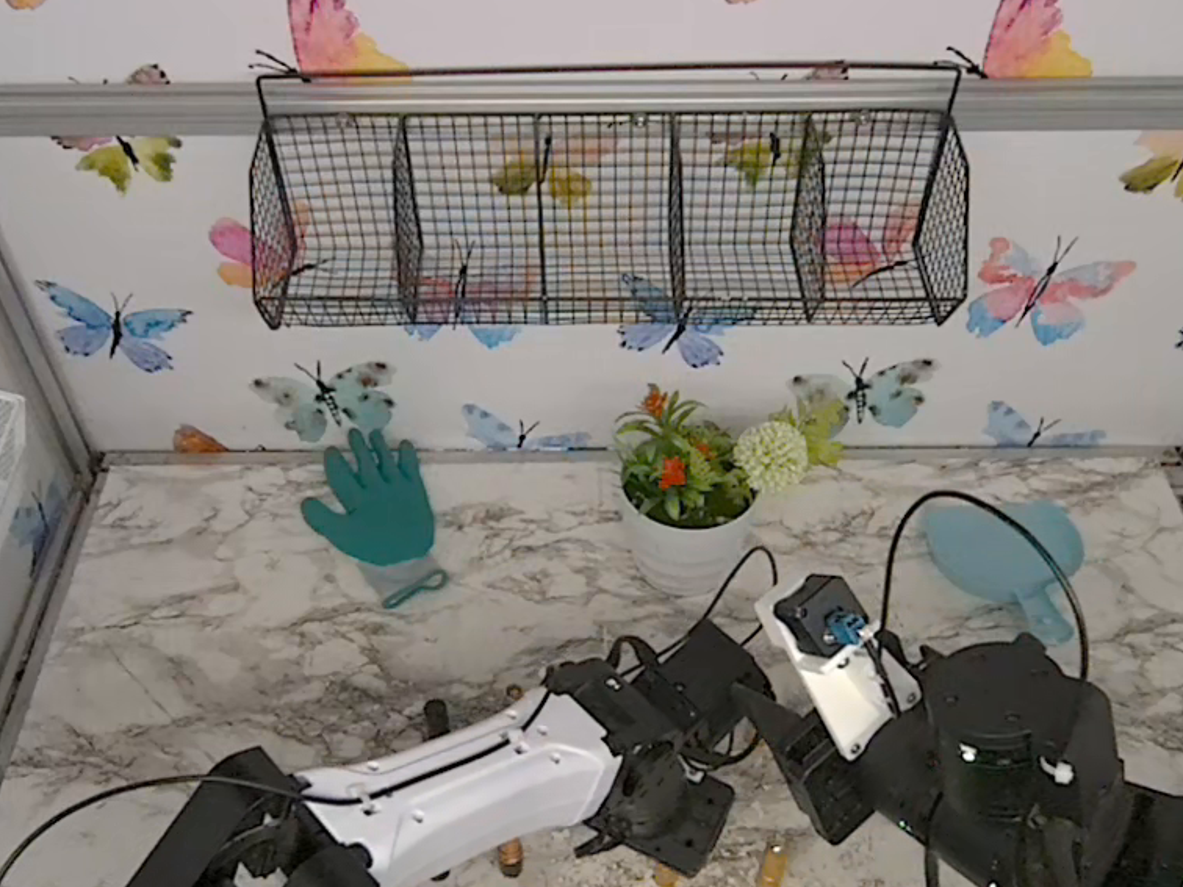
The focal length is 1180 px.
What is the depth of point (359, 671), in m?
1.068
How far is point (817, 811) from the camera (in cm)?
60.0
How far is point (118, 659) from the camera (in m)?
1.077
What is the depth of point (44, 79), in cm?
95.3
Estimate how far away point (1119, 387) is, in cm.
120.6
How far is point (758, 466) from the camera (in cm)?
100.7
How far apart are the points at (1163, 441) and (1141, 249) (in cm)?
26.5
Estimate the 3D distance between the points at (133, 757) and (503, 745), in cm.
54.6
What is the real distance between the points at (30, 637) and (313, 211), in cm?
50.3
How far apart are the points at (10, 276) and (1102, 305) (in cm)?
102.4
